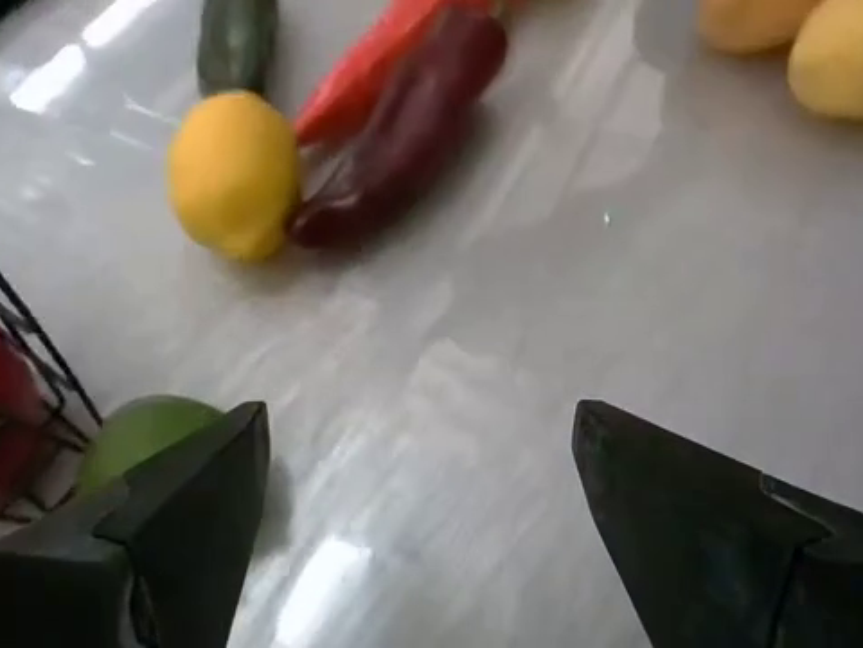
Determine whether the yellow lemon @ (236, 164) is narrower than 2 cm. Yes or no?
no
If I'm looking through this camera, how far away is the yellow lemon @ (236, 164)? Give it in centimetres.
20.7 cm
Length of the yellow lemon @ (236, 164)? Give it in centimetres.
6.6 cm
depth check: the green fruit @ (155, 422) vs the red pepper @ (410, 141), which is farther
the red pepper
